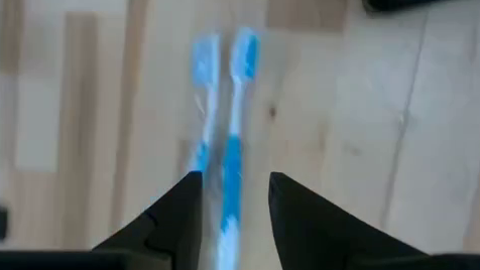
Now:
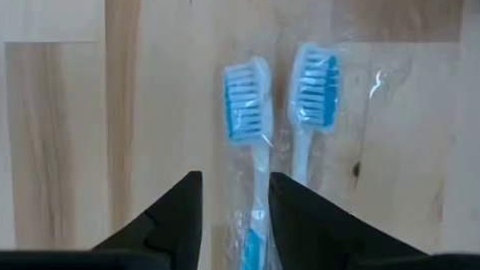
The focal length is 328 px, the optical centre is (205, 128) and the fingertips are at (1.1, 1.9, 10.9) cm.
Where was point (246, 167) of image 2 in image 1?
[203, 104]
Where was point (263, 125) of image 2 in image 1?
[213, 78]
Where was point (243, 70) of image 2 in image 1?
[205, 43]
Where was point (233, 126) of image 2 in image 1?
[197, 77]
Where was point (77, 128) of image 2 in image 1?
[103, 72]
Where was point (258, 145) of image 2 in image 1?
[211, 90]
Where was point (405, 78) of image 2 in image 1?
[308, 54]
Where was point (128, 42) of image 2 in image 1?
[140, 20]
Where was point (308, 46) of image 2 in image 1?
[243, 30]
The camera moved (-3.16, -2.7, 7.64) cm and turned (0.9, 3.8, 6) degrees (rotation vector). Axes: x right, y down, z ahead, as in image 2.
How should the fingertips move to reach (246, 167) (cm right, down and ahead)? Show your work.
In image 1: (203, 104)
Lens distortion: small
Without the rotation = (203, 104) rotated by (-0.9, -3.8, -6) degrees = (179, 111)
Parallax in x = 179 - 246 = -67 px
Pixels from centre = 179 - 205 = -26 px
Depth = (focal length * move right - pixels from centre * move ahead) / parallax = (328 * (-3.16) - (-26) * 7.64) / (-67) = (-1036.48 - (-198.64)) / (-67) = -837.84 / (-67) = 12.5 cm
Right of the camera = (x - centre x) * depth / focal length = (246 - 205) * 12.5 / 328 = 1.6 cm
Down from the camera = (y - centre y) * depth / focal length = (167 - 128) * 12.5 / 328 = 1.5 cm
From the fingertips = (right, down, depth) - fingertips = (1.6, 1.5, 12.5) - (1.1, 1.9, 10.9) = (0.5, -0.4, 1.6) cm
Would the fingertips close on that exact spot? no
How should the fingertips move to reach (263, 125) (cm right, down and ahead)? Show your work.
In image 1: (213, 78)
Lens distortion: small
Without the rotation = (213, 78) rotated by (-0.9, -3.8, -6) degrees = (186, 84)
Parallax in x = 186 - 263 = -77 px
Pixels from centre = 186 - 205 = -19 px
Depth = (focal length * move right - pixels from centre * move ahead) / parallax = (328 * (-3.16) - (-19) * 7.64) / (-77) = (-1036.48 - (-145.16)) / (-77) = -891.32 / (-77) = 11.6 cm
Right of the camera = (x - centre x) * depth / focal length = (263 - 205) * 11.6 / 328 = 2.1 cm
Down from the camera = (y - centre y) * depth / focal length = (125 - 128) * 11.6 / 328 = -0.1 cm
From the fingertips = (right, down, depth) - fingertips = (2.1, -0.1, 11.6) - (1.1, 1.9, 10.9) = (1.0, -2.0, 0.7) cm
Would the fingertips close on that exact spot? maybe
